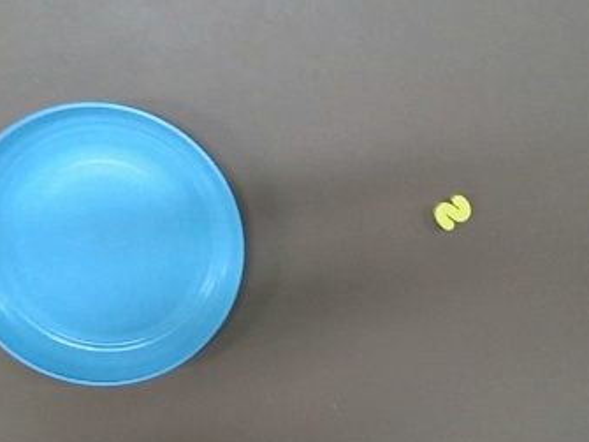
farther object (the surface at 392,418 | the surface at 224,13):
the surface at 392,418
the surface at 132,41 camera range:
449 mm
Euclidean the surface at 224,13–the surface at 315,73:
73 mm
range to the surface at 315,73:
467 mm
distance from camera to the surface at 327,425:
520 mm
